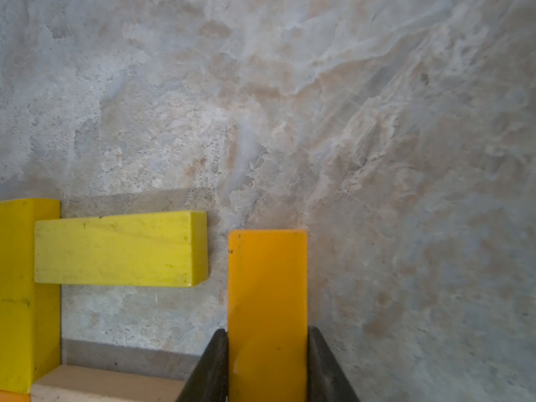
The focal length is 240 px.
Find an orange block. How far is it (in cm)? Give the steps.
Pixel: (267, 282)
Edges: (228, 316), (307, 316)
Apparent span = 307 - 228 = 79 px
Real span ≈ 2.7 cm
Distance from the camera = focal length · real span / apparent span = 240 · 2.7 / 79 = 8.2 cm
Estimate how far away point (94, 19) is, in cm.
13.8
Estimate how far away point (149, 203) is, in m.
0.123
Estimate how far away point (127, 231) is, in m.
0.108
